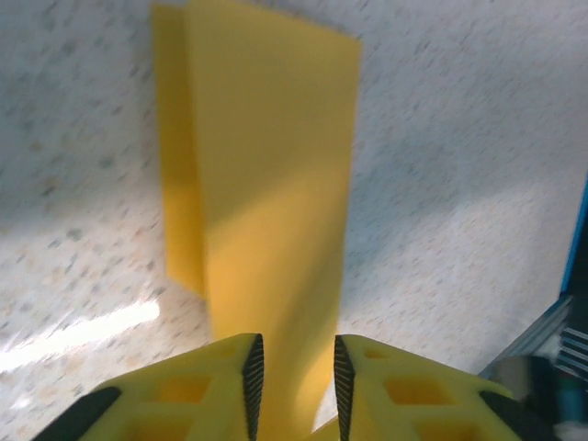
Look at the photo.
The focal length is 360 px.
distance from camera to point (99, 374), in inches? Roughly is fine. about 5 in
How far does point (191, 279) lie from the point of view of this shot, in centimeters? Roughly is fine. about 15 cm
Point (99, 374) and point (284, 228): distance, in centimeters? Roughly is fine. about 10 cm
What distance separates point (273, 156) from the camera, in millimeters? about 156 mm
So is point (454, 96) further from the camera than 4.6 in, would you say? yes
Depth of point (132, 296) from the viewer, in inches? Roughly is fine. about 5 in
